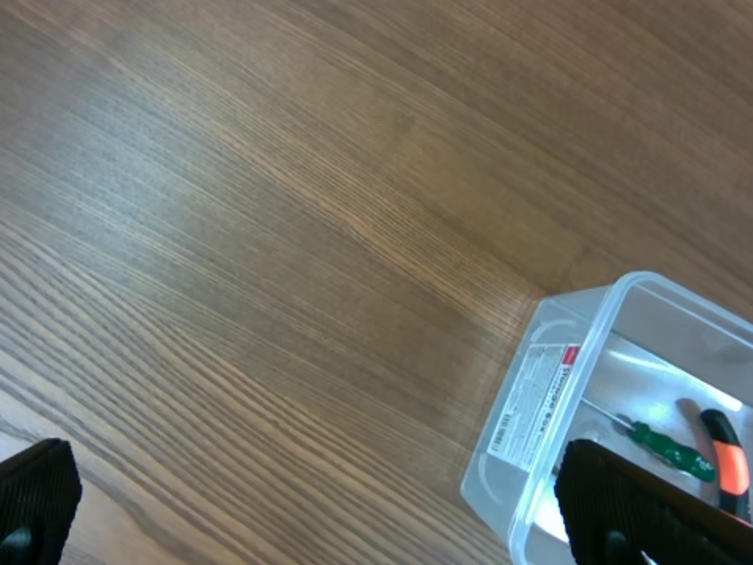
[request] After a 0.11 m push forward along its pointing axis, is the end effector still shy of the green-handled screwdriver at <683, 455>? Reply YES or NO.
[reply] YES
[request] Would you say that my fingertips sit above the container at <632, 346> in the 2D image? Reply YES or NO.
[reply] NO.
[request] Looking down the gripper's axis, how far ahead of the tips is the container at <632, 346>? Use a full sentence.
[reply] In the pointing direction, the distance still to close between the jaws and the container at <632, 346> is 256 mm.
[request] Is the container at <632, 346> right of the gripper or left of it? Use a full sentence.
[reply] To line up with the container at <632, 346>, the gripper must shift right.
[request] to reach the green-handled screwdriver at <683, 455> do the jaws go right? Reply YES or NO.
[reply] YES
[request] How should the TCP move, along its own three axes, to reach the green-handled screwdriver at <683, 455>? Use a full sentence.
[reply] The TCP reaches the green-handled screwdriver at <683, 455> after a tool-frame translation of 271 mm to the right, 210 mm down and 213 mm forward.
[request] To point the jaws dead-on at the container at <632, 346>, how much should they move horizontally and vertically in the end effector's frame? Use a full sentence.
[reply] The alignment correction needed for the container at <632, 346> in the gripper frame is 237 mm to the right and 141 mm down.
